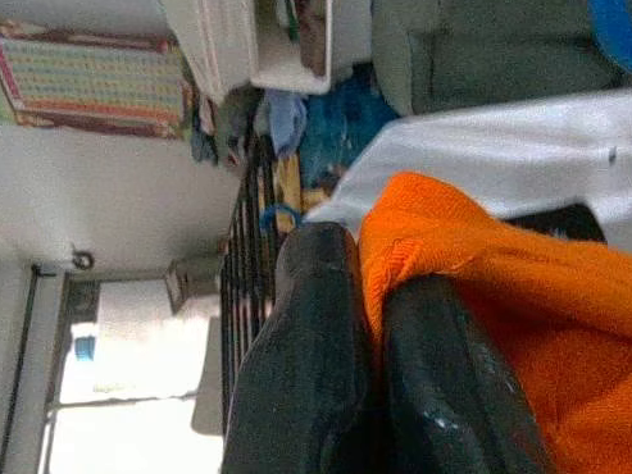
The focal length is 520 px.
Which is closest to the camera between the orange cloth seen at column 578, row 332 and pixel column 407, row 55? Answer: The orange cloth seen at column 578, row 332 sits closer.
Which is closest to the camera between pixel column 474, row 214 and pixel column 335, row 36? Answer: Pixel column 474, row 214 sits closer.
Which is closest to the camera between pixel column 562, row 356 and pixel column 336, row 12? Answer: Pixel column 562, row 356 sits closer.
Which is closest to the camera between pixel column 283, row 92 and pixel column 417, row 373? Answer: Pixel column 417, row 373 sits closer.
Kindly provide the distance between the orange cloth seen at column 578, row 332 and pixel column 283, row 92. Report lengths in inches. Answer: My estimate is 45.0 in.
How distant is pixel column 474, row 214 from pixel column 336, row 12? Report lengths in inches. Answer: approx 39.5 in
